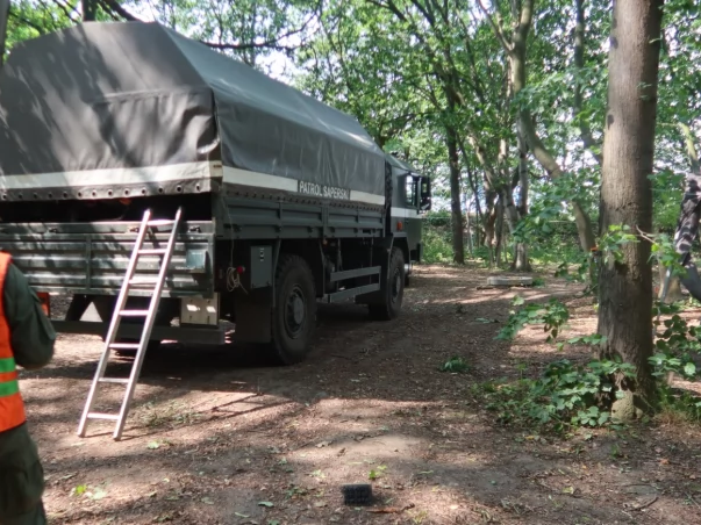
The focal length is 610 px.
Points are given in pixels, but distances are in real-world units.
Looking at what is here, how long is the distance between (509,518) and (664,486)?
43.8 inches

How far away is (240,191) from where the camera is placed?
18.2ft

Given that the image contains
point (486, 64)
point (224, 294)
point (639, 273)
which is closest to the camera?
point (639, 273)

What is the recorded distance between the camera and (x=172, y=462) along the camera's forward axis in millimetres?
3915

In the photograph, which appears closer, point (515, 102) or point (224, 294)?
point (224, 294)

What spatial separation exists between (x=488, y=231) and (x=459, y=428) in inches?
1005

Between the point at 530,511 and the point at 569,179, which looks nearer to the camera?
the point at 530,511

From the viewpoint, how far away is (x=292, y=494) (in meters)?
3.51

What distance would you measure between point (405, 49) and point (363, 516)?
18.2 m

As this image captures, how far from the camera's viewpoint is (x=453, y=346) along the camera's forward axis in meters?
8.13

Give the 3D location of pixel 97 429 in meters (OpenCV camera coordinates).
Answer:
(-2.00, 1.32, 4.62)

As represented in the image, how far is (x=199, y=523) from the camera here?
3.13 m

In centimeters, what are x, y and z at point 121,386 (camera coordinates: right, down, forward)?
(-228, 124, 586)

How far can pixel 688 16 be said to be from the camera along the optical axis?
690cm

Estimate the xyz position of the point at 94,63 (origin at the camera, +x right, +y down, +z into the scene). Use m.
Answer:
(-2.44, -1.91, 5.59)

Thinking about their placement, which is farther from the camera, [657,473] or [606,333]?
[606,333]

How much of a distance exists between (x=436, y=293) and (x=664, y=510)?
11.4 meters

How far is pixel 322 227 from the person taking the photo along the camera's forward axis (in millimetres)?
7432

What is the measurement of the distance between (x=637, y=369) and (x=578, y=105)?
18.1ft

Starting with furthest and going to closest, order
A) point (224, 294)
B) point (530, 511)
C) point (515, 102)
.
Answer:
point (515, 102)
point (224, 294)
point (530, 511)

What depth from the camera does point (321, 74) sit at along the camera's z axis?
20.4 meters

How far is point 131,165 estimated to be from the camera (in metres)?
5.45

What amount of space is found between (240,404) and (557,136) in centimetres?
908
